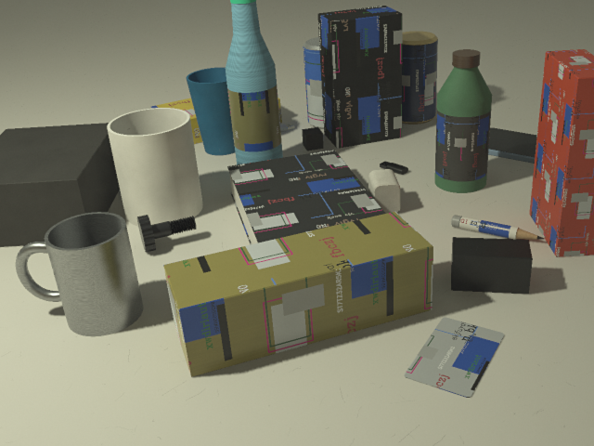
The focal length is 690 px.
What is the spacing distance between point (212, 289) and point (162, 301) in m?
0.125

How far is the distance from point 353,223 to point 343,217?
0.075 m

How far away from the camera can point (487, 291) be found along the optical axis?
62.5cm

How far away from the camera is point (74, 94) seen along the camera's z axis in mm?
1259

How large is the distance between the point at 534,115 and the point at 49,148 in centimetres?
67.0

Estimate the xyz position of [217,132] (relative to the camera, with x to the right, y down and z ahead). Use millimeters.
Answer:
(-107, -122, 938)

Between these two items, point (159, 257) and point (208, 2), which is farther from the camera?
point (208, 2)

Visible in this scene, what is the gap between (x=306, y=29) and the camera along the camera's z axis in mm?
1596

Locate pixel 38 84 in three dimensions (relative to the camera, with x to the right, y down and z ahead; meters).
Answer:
(-0.492, -0.264, 1.334)

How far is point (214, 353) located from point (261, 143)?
362 mm

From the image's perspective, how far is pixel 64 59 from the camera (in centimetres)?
148.6

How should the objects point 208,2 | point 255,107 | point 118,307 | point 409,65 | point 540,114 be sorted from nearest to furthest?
1. point 118,307
2. point 540,114
3. point 255,107
4. point 409,65
5. point 208,2

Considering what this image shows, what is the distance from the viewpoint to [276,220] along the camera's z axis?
70.1 cm

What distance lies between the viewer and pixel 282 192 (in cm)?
75.8

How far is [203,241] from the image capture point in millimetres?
748

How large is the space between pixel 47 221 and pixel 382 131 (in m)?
0.455

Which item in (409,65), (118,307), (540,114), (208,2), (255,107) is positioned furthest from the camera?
(208,2)

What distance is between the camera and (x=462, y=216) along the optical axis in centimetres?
72.9

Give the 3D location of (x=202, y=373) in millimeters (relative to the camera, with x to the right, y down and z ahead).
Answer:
(-75, 120, 556)

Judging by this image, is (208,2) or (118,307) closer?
(118,307)

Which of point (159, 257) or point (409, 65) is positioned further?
point (409, 65)

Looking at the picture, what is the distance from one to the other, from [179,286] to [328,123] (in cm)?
48.1

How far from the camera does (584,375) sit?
1.711 feet
